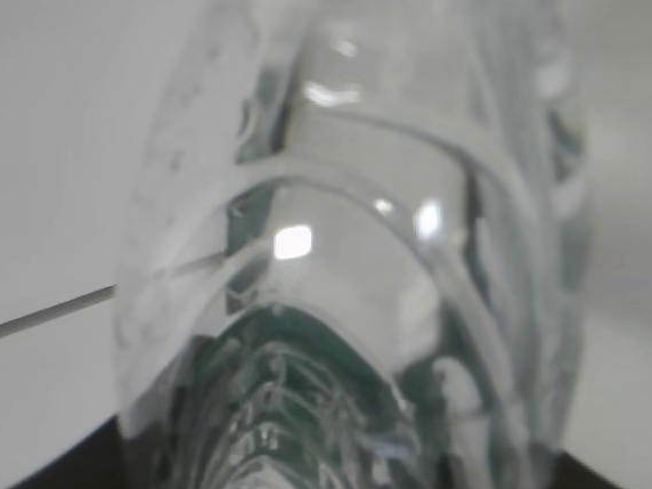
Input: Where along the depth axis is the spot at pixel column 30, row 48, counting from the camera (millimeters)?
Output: 296 millimeters.
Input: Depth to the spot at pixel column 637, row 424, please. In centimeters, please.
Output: Depth: 25.8 centimeters.
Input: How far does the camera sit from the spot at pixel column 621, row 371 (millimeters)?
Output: It's 256 millimeters away.
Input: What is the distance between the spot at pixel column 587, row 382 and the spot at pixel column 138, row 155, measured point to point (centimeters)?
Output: approx 27.1 centimeters
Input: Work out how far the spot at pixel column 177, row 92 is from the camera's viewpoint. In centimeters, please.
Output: The camera is 33.6 centimeters from the spot at pixel column 177, row 92.
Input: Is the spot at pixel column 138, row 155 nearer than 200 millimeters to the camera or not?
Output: No
